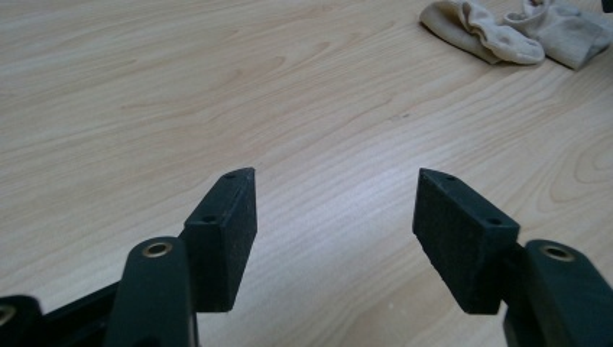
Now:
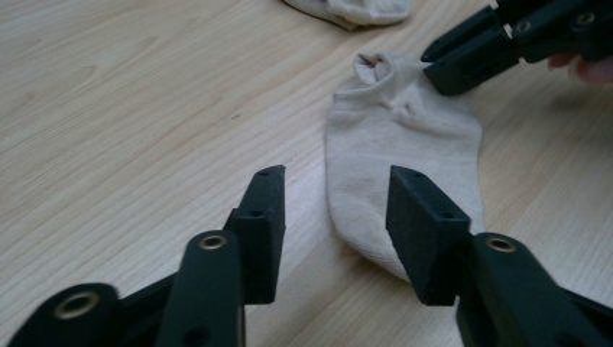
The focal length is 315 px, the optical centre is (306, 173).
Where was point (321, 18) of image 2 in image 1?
[466, 50]
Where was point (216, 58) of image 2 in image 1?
[381, 68]
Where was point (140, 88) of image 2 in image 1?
[325, 81]
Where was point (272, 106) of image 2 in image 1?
[434, 113]
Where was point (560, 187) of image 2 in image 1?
out of view
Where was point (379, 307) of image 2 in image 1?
hidden
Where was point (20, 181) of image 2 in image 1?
[245, 134]
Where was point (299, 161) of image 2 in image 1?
[460, 159]
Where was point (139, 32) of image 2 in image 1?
[314, 37]
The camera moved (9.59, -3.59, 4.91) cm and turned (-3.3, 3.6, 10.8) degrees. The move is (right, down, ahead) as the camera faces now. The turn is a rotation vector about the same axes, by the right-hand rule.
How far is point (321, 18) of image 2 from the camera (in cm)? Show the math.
Same point in image 1: (466, 50)
Lens distortion: small
With the camera's turn undone = (466, 50) rotated by (3.3, -3.6, -10.8) degrees = (419, 6)
Parallax in x = 419 - 321 = 98 px
Pixels from centre = 419 - 306 = 113 px
Depth = (focal length * move right - pixels from centre * move ahead) / parallax = (315 * 9.59 - 113 * 4.91) / 98 = (3020.85 - 554.83) / 98 = 2466.02 / 98 = 25.2 cm
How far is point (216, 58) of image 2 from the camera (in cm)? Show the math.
Same point in image 1: (381, 68)
Lens distortion: small
With the camera's turn undone = (381, 68) rotated by (3.3, -3.6, -10.8) degrees = (339, 38)
Parallax in x = 339 - 216 = 123 px
Pixels from centre = 339 - 306 = 33 px
Depth = (focal length * move right - pixels from centre * move ahead) / parallax = (315 * 9.59 - 33 * 4.91) / 123 = (3020.85 - 162.03) / 123 = 2858.82 / 123 = 23.2 cm
